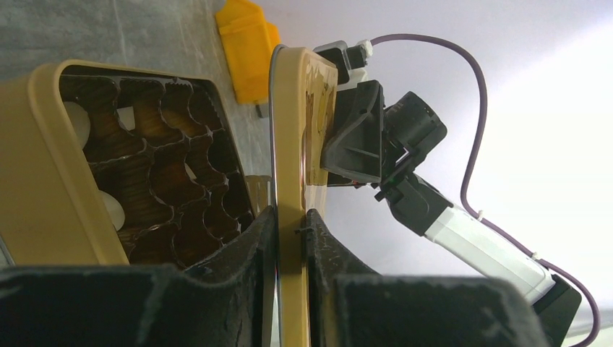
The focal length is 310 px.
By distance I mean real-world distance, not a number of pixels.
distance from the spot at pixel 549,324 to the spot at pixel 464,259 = 13.1 centimeters.
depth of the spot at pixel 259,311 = 8.0 centimeters.
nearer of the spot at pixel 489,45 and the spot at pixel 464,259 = The spot at pixel 464,259.
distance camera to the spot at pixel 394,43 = 62.5 centimeters.
